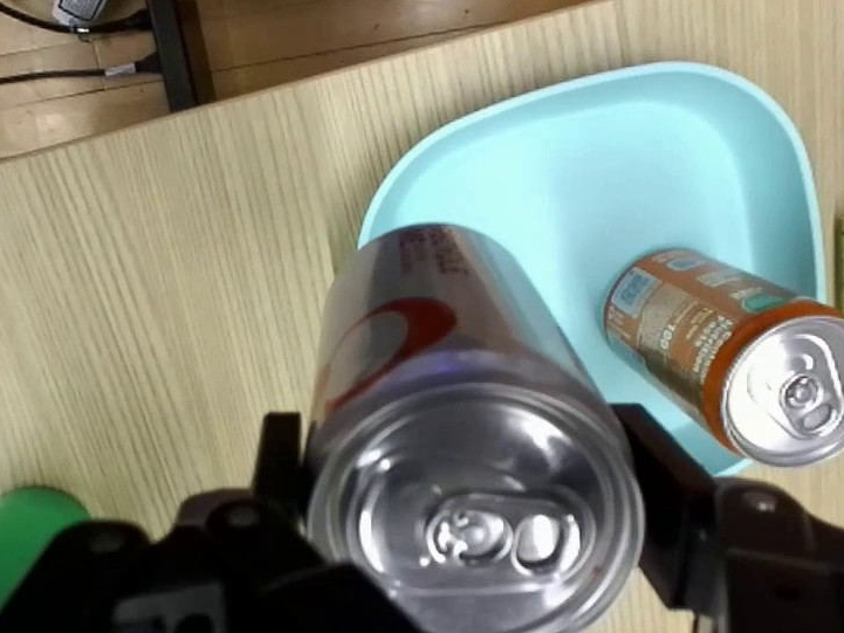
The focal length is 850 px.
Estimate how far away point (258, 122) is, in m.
0.358
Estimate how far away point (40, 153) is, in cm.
36.3
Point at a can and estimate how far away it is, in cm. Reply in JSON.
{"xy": [478, 497], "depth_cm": 13.8}
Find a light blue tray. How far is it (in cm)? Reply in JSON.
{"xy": [633, 160], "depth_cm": 36.1}
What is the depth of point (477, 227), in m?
0.370
